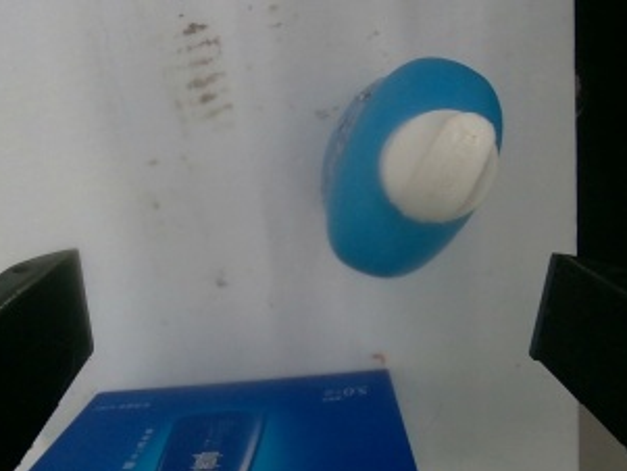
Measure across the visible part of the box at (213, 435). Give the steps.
Physical size ≈ 24.2 cm
Edges: (63, 435), (405, 435)
Apparent size = 405 − 63 = 342 px
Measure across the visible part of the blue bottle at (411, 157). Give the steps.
Physical size ≈ 8.2 cm
Edges: (356, 268), (459, 63)
Apparent size = √((459 − 356)² + (268 − 63)²) = 229 px
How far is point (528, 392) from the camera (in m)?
0.35
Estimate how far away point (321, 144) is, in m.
0.31
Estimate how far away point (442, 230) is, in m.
0.15
